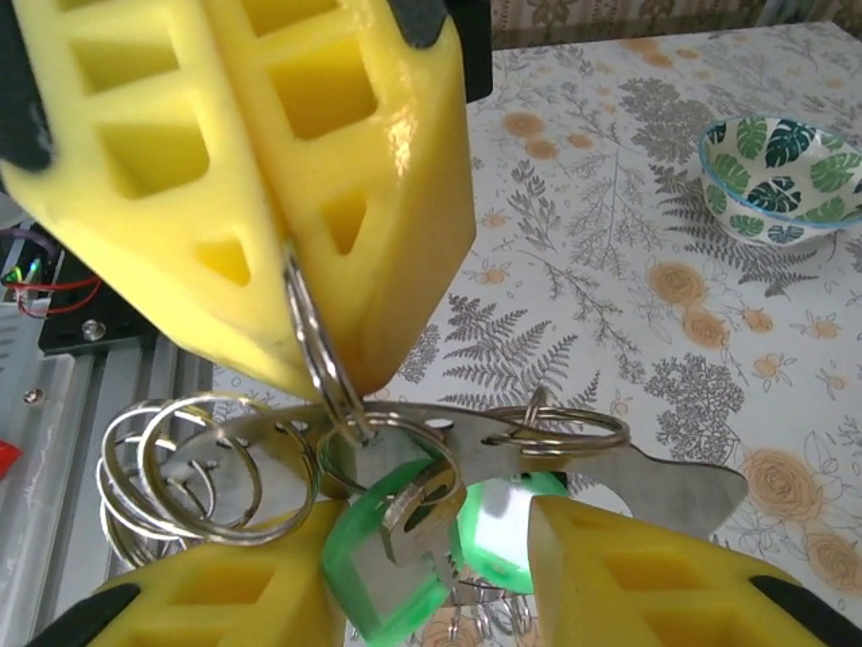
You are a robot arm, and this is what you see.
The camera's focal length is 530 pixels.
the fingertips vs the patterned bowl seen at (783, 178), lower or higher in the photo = Lower.
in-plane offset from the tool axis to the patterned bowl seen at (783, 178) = 0.279 m right and 0.001 m up.
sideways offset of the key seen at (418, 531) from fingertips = 0.004 m left.
